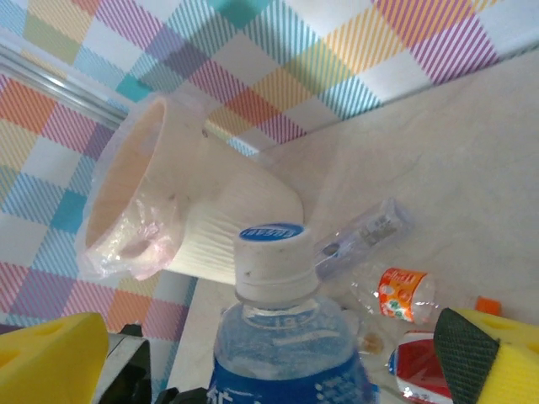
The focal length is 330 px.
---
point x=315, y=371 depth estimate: 103 millimetres
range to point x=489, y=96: 431 millimetres
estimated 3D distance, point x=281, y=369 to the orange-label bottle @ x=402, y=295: 296 millimetres
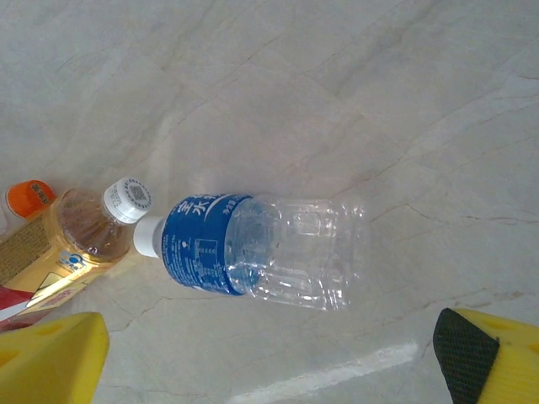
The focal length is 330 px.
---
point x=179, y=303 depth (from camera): 269 millimetres
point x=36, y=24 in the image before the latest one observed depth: 578 millimetres
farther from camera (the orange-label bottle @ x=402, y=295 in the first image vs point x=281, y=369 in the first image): the orange-label bottle @ x=402, y=295 in the first image
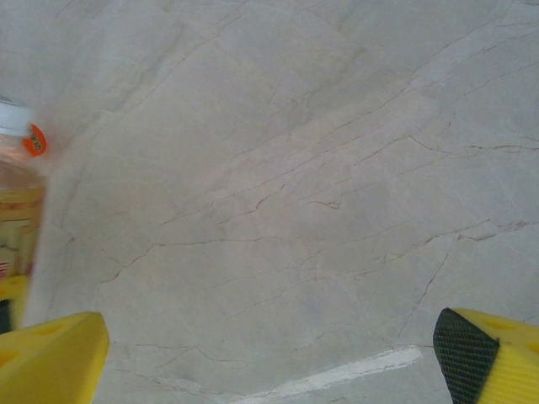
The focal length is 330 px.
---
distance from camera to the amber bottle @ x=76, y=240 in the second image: 221 millimetres
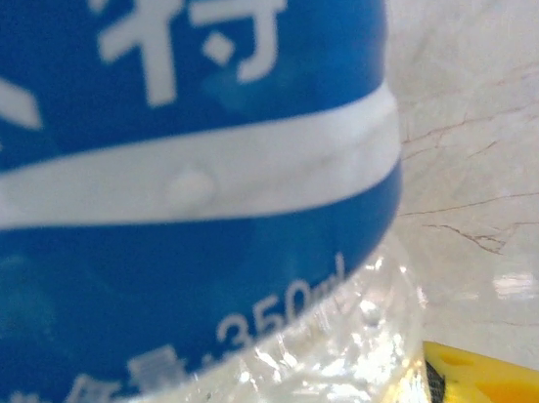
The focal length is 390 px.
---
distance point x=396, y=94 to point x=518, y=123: 31 millimetres
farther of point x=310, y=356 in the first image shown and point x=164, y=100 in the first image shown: point x=164, y=100 in the first image shown
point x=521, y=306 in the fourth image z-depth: 112 millimetres
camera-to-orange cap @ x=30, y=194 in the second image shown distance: 274 millimetres
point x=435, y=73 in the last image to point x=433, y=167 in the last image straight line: 25 millimetres
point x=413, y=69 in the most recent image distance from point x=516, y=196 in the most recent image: 44 millimetres
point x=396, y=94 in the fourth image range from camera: 105 millimetres
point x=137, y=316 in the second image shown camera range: 283 millimetres
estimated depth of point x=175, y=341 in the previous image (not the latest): 260 millimetres
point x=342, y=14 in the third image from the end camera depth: 219 millimetres
